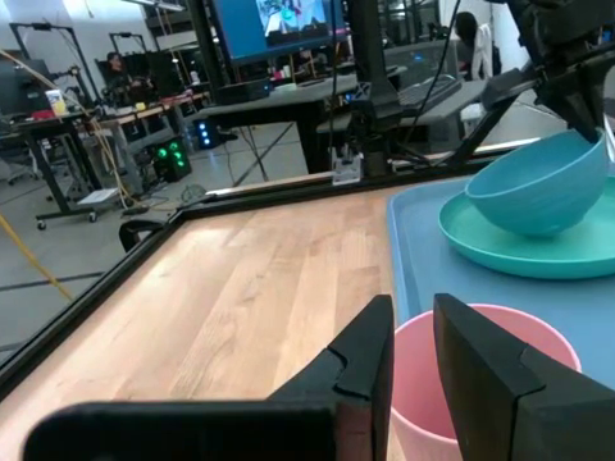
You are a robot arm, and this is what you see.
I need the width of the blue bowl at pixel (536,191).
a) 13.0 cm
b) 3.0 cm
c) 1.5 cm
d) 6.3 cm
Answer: a
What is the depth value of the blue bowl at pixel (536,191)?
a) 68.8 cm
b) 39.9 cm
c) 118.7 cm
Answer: b
